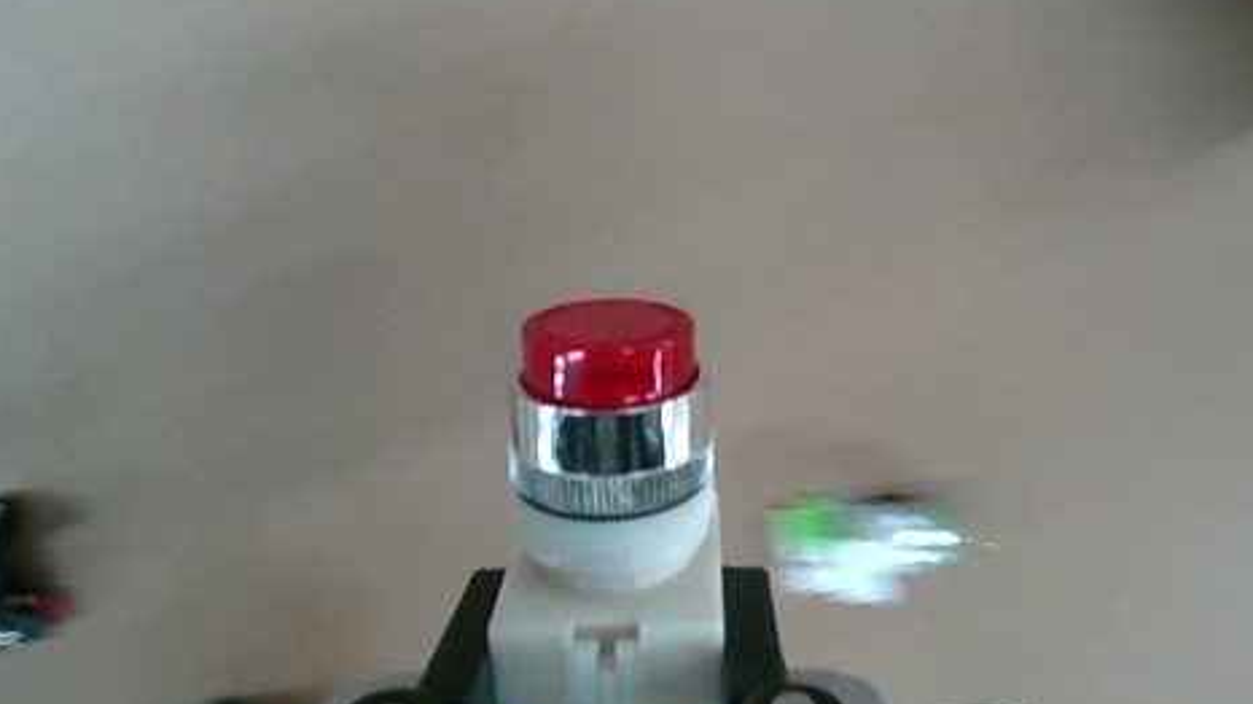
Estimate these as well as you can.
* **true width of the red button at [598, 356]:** 24 mm
